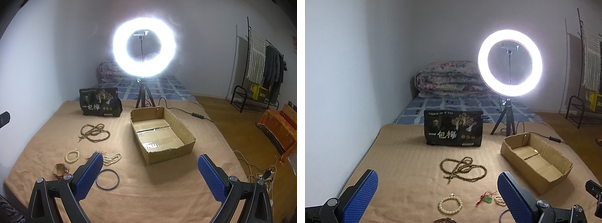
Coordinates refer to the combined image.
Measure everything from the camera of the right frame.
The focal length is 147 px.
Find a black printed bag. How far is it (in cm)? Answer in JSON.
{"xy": [453, 127], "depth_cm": 58.5}
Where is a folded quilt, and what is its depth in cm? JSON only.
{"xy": [447, 78], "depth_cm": 126.2}
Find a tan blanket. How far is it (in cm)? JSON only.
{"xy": [393, 161], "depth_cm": 53.0}
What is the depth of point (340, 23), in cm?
33.3
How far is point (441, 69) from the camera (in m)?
1.219
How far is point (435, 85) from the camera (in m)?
1.281
